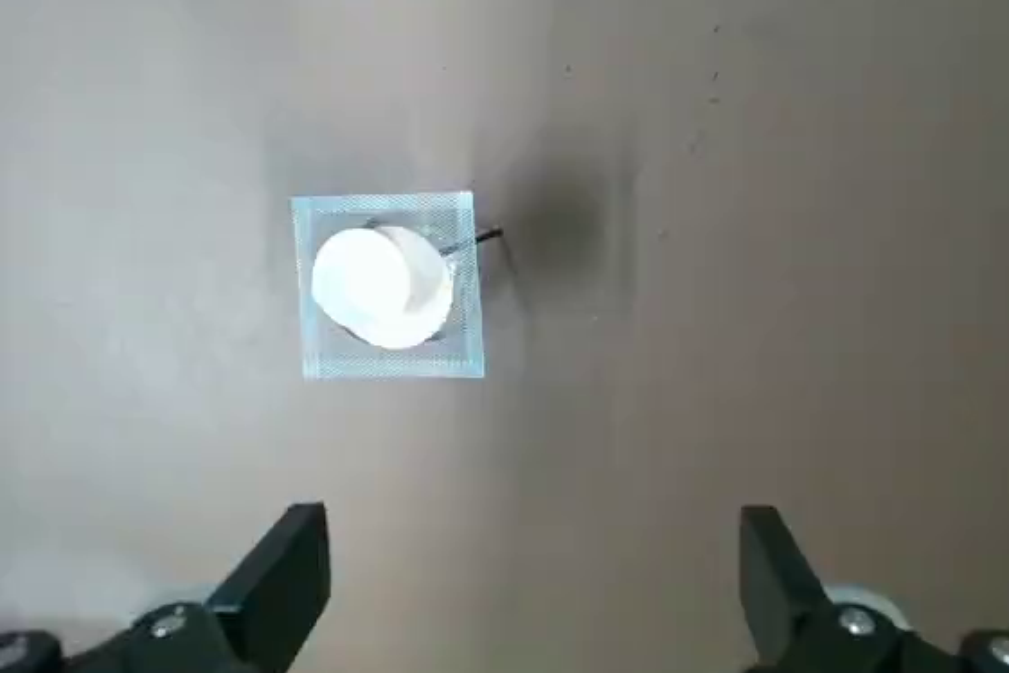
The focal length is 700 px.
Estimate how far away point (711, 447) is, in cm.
60.2
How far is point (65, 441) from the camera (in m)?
0.645
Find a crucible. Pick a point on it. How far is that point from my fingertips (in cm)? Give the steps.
Where the fingertips would meet: at (539, 513), depth ≈ 15.6 cm
Crucible: at (383, 287), depth ≈ 45.1 cm
Ahead = object depth - fingertip depth = 45.1 - 15.6 = 29.5 cm
Right of the fingertips ≈ -11.7 cm
Down from the fingertips ≈ -4.3 cm
Distance = √(ahead² + right² + down²) = √(29.5² + (-11.7)² + (-4.3)²) = 32.0 cm
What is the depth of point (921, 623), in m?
0.608
